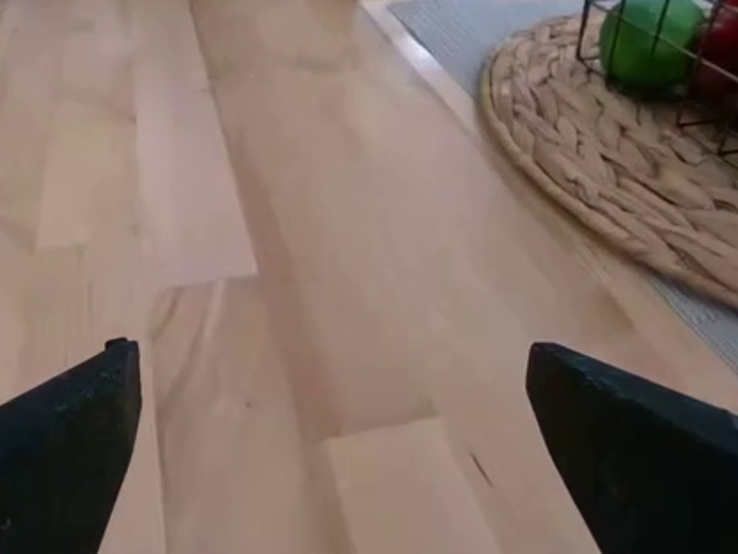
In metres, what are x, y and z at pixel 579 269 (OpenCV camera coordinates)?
(0.089, -0.004, 0.261)

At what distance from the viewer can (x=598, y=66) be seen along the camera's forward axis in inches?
15.28

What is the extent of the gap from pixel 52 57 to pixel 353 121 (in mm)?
208

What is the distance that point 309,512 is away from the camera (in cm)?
16.8

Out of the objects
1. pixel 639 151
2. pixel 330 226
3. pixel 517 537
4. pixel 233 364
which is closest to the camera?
pixel 517 537

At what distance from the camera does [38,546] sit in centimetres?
6.5

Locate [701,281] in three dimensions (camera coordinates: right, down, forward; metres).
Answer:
(0.133, 0.002, 0.252)

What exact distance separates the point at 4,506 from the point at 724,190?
32.4 cm

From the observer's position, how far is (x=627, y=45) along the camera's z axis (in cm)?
34.8

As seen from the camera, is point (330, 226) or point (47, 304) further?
point (330, 226)

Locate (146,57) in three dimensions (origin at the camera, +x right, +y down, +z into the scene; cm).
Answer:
(-14.8, -14.6, 36.3)

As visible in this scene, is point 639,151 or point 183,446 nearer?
point 183,446

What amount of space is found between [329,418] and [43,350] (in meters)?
0.105

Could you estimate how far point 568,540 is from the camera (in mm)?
177

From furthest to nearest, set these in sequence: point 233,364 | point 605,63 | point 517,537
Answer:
point 605,63
point 233,364
point 517,537

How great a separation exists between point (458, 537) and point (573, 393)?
9.4 cm

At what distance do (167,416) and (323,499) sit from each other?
0.057m

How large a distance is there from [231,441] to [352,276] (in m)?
0.088

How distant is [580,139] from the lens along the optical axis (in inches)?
12.58

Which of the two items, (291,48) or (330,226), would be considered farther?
(291,48)

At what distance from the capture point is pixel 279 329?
0.706ft

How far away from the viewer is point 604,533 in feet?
0.304

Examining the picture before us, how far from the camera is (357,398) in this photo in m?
0.199
